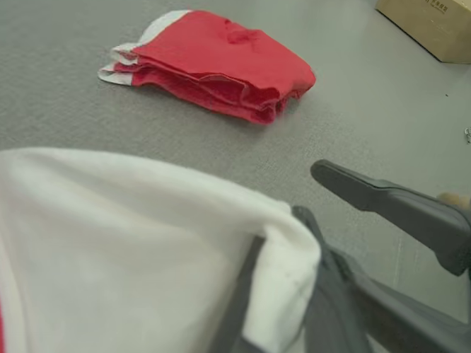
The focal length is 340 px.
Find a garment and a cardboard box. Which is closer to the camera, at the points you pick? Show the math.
Garment: at (216, 62), depth ~ 29.2 cm
Cardboard box: at (436, 2), depth ~ 208.6 cm
Compare the depths: 29.2 < 208.6
Closer to the camera: garment
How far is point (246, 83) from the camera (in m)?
0.276
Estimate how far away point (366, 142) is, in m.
0.406
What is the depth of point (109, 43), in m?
0.321
